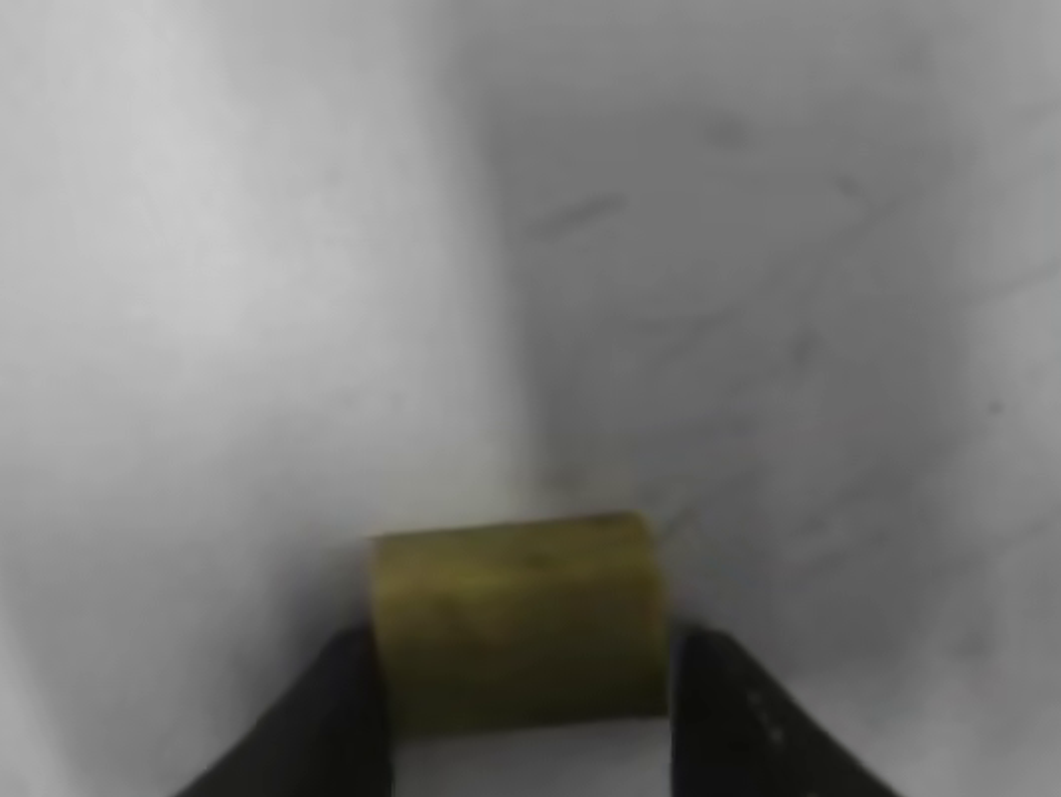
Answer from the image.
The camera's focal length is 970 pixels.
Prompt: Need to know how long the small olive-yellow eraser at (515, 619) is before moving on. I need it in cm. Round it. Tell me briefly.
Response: 3 cm or so.

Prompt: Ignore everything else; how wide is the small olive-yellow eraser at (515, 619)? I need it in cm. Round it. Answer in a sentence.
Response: My estimate is 2 cm.

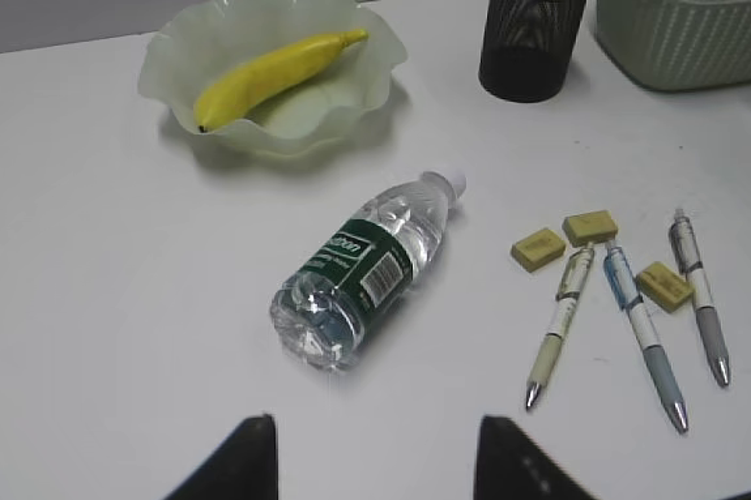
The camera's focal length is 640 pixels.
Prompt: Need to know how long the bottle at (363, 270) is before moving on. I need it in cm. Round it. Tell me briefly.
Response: 16 cm or so.

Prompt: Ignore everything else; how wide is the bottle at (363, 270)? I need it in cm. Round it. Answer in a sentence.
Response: My estimate is 6 cm.

